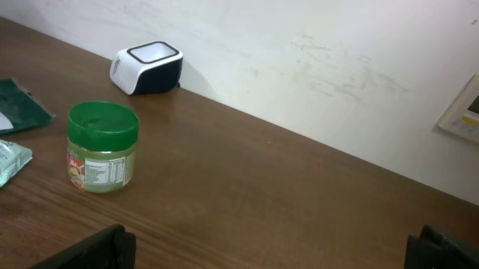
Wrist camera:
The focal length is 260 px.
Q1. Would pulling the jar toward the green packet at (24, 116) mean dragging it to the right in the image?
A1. No

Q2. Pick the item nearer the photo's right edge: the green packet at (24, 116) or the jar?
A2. The jar

